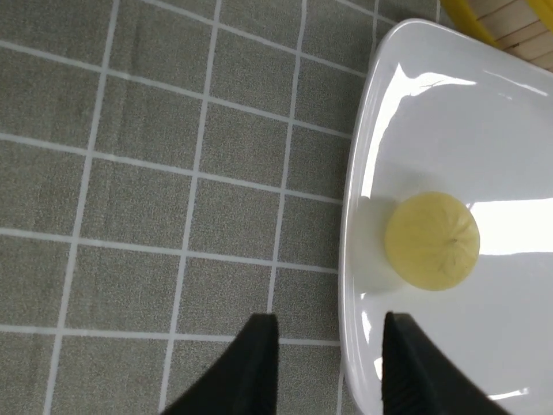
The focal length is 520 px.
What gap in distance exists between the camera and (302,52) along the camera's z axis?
29.4 centimetres

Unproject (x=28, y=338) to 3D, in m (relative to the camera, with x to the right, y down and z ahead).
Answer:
(-0.104, 0.055, 0.226)

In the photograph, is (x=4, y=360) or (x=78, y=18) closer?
(x=4, y=360)

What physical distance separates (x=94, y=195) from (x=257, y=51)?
0.373ft

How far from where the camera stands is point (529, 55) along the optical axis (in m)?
0.34

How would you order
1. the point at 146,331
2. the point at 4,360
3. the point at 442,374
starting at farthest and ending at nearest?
the point at 146,331 → the point at 4,360 → the point at 442,374

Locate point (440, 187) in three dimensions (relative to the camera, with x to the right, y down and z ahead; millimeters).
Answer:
(103, -13, 321)

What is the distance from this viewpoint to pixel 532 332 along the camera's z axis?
0.34 m

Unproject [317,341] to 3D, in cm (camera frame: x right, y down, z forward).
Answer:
(2.2, 7.3, 28.2)

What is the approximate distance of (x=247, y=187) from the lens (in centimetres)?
27.3

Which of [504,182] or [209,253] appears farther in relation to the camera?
[504,182]

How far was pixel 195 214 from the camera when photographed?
0.26 metres

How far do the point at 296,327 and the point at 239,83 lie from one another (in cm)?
13.3

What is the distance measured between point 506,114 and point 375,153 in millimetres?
115

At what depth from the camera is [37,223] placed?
0.761 feet

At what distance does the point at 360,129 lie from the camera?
0.925 feet

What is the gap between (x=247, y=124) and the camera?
27.6cm

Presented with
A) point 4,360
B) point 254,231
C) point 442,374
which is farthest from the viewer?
point 254,231

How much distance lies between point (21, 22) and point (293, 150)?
139mm

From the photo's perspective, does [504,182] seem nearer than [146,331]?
No

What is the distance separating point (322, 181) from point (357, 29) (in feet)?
0.32

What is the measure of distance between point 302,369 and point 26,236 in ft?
0.49

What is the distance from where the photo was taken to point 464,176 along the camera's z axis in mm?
330
